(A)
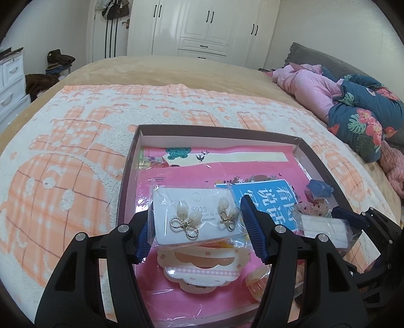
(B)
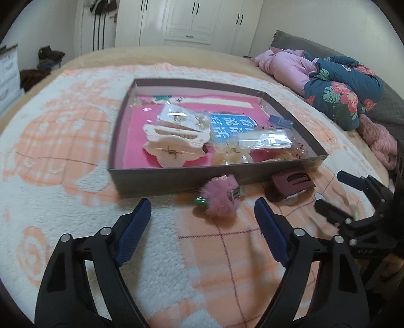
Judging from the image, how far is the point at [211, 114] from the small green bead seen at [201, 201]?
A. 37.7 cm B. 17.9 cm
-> B
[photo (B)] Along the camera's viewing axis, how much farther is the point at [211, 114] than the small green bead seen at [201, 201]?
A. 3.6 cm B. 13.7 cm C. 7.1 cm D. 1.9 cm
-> B
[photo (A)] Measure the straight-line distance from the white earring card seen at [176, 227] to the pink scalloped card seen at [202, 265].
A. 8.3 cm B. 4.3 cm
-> B
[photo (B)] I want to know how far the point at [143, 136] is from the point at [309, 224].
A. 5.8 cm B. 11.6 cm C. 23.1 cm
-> C
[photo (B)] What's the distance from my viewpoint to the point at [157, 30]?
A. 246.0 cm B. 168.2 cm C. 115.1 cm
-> B
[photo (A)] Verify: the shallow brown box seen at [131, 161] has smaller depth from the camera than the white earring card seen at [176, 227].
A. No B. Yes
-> A
